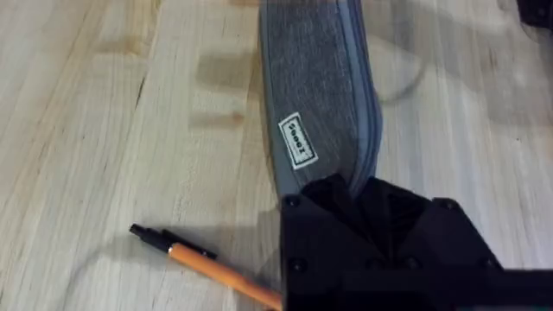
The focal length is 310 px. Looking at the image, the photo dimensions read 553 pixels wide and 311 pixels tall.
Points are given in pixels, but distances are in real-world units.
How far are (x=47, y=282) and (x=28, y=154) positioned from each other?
0.10 metres

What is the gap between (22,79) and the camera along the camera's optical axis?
25.7cm

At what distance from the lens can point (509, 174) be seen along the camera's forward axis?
28.4 cm

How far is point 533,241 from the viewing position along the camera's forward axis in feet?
0.87

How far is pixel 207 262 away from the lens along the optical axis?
221mm

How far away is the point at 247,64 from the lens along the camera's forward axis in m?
0.29

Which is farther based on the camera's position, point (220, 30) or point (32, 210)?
point (220, 30)

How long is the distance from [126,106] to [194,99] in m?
0.06

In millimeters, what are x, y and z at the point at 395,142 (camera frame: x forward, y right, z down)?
(281, 108, -15)

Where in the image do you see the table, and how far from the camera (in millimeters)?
(95, 130), 251 millimeters

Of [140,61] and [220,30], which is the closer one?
[140,61]

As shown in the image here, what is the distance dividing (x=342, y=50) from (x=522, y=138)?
220 millimetres

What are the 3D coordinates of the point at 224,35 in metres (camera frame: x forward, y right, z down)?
(0.294, -0.047, -0.115)

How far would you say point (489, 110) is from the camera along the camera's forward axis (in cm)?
30.4

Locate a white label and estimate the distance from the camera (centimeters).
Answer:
(297, 141), 22.5 centimeters

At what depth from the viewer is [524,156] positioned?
292 millimetres

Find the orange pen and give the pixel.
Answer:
(203, 264)

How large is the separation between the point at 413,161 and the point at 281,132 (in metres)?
0.13

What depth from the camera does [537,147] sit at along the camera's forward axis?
29.7cm

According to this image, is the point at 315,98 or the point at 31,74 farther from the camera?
the point at 31,74
